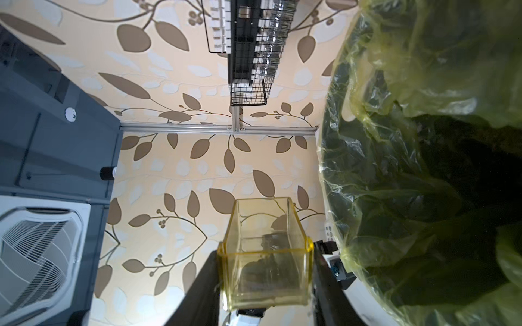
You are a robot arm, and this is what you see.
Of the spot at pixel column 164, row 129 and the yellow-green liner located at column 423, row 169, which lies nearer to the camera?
The yellow-green liner located at column 423, row 169 is closest.
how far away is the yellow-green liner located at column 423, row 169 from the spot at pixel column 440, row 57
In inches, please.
They're about 5.7 inches apart.
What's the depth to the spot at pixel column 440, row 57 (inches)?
Its depth is about 4.2 inches.
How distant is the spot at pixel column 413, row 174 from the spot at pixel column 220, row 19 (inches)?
They're about 12.2 inches apart.
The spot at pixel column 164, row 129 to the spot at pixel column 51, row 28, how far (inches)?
That's roughly 19.2 inches.
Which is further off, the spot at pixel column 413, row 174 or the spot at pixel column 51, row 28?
The farther one is the spot at pixel column 51, row 28.
